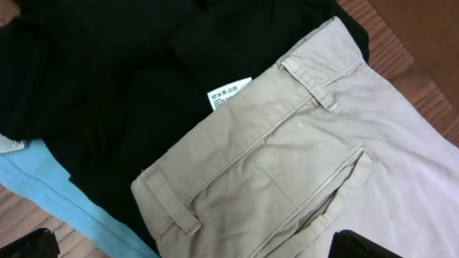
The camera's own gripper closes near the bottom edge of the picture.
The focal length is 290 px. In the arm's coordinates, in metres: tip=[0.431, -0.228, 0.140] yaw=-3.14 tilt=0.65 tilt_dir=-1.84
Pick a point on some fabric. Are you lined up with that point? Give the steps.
Fabric: pixel (315, 160)
Spot straight below the gripper: (161, 220)
Offset right in the picture ≈ 0.108 m
Offset up in the picture ≈ 0.042 m
Picture right, in the arm's axes = (cos(yaw), sin(yaw)) = (cos(-3.14), sin(-3.14)) = (-1.000, -0.002)
Picture up, in the arm's axes = (-sin(yaw), cos(yaw)) = (0.002, -1.000)
Move = offset right · picture right + offset up · picture up = 0.108 · (-1.000, -0.002) + 0.042 · (0.002, -1.000) = (-0.108, -0.042) m
New position = tip + move = (0.431, -0.228) + (-0.108, -0.042) = (0.323, -0.270) m
Distance to move = √((-0.108)² + (-0.042)²) = 0.116 m
Lined up (within 0.02 m)? 0.116 ≥ 0.02, so no
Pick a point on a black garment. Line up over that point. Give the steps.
Black garment: pixel (108, 62)
Spot straight below the gripper: (161, 220)
Offset right in the picture ≈ -0.041 m
Offset up in the picture ≈ 0.101 m
Picture right, in the arm's axes = (cos(yaw), sin(yaw)) = (cos(-3.14), sin(-3.14)) = (-1.000, -0.002)
Picture up, in the arm's axes = (-sin(yaw), cos(yaw)) = (0.002, -1.000)
Move = offset right · picture right + offset up · picture up = -0.041 · (-1.000, -0.002) + 0.101 · (0.002, -1.000) = (0.041, -0.101) m
New position = tip + move = (0.431, -0.228) + (0.041, -0.101) = (0.472, -0.329) m
Distance to move = √(0.041² + (-0.101)²) = 0.109 m
Lined up before moving (within 0.02 m)? 0.109 ≥ 0.02, so no
